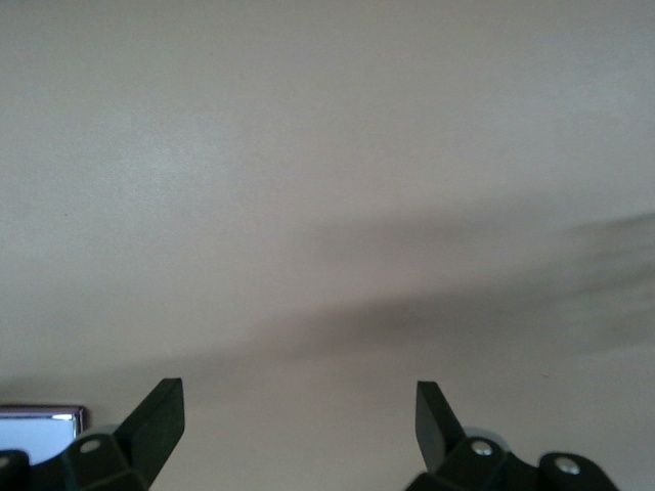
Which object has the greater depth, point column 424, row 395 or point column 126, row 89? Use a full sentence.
Given point column 424, row 395 and point column 126, row 89, the farther one from the lens is point column 126, row 89.
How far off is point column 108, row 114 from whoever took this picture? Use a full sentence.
Along the camera's viewing axis, point column 108, row 114 is 28.5 cm out.
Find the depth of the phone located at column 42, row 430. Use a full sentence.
The phone located at column 42, row 430 is at a depth of 30.8 cm.
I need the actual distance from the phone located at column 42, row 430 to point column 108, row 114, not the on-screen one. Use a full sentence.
Between the phone located at column 42, row 430 and point column 108, row 114, the distance is 25.0 cm.
